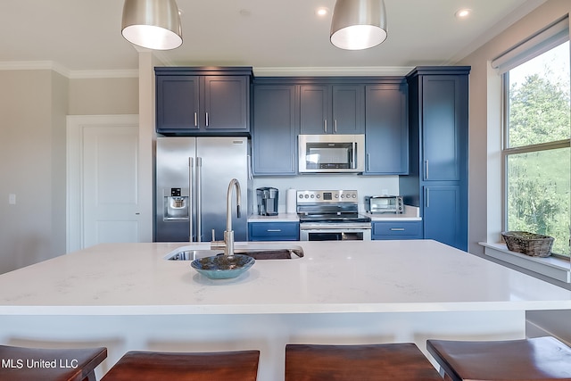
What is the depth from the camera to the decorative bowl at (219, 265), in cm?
109.3
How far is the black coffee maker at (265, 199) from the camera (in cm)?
336.1
